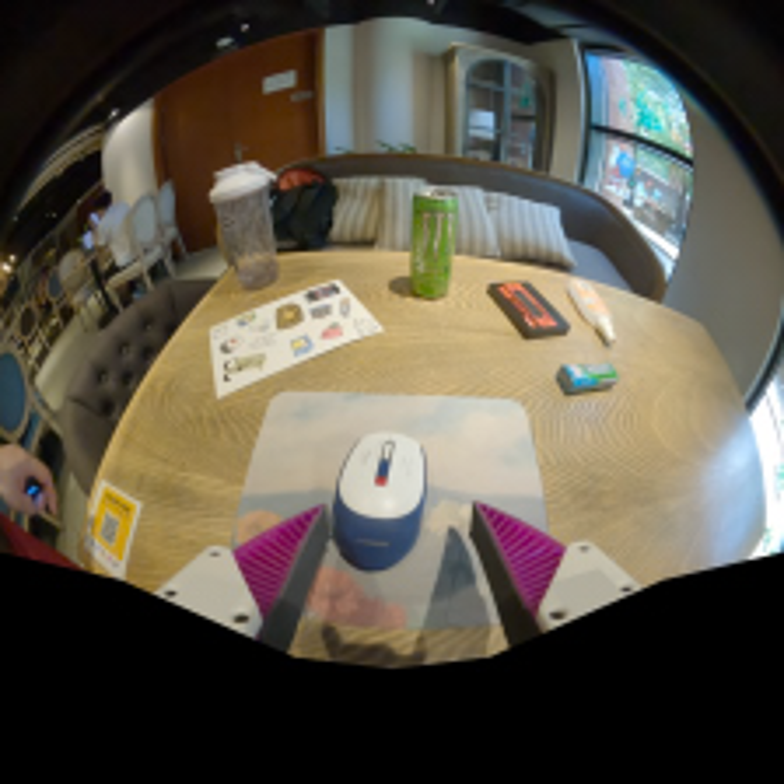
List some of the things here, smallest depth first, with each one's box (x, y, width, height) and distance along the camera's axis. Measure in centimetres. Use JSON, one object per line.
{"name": "mouse pad", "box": [231, 392, 315, 273], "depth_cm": 18.0}
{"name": "white and blue computer mouse", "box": [332, 430, 95, 140], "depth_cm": 19.4}
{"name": "green and blue battery", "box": [556, 364, 64, 32], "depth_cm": 29.3}
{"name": "clear plastic cup", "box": [210, 164, 70, 126], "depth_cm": 32.6}
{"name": "green can", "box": [410, 189, 48, 109], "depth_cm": 36.2}
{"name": "white sticker sheet", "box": [210, 280, 172, 119], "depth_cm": 37.3}
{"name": "black and red cassette tape", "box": [486, 280, 84, 60], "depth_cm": 37.3}
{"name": "striped pillow", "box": [486, 192, 92, 78], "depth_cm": 96.8}
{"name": "striped pillow", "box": [444, 186, 56, 73], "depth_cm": 98.9}
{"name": "striped pillow", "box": [374, 178, 53, 74], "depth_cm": 104.4}
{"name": "black backpack", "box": [273, 178, 63, 70], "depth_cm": 105.1}
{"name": "striped pillow", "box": [329, 178, 53, 67], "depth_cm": 110.3}

